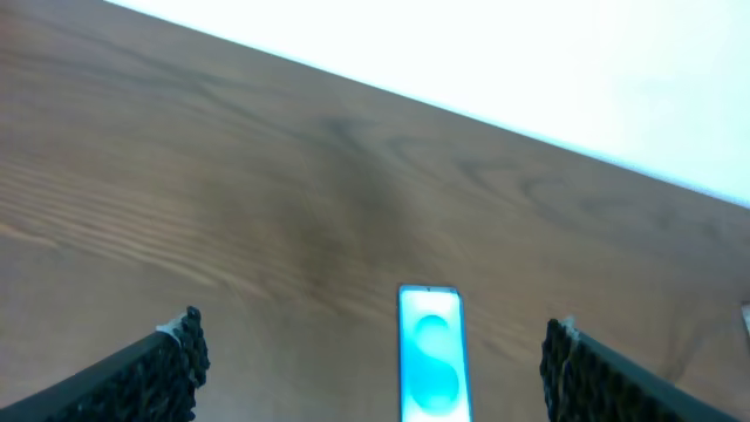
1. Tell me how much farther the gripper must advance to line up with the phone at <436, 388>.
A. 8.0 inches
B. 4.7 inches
A
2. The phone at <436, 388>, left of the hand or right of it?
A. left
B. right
B
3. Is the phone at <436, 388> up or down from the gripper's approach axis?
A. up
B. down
B
